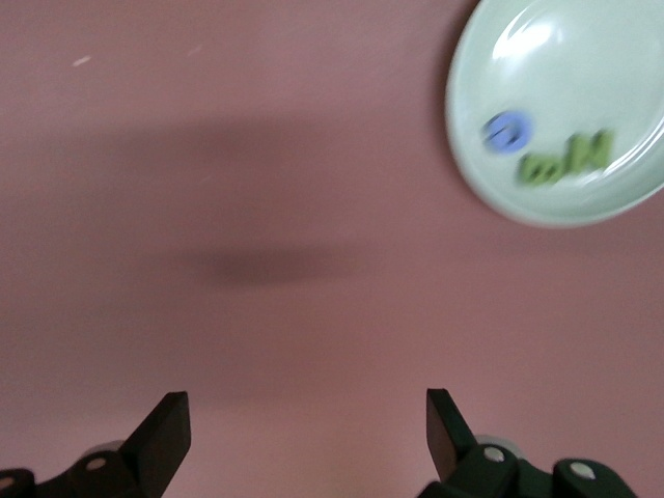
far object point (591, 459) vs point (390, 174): Point (591, 459).
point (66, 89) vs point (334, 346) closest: Point (66, 89).
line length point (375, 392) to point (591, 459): 0.260 meters.
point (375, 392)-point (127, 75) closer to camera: Point (127, 75).
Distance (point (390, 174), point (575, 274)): 0.190 meters.
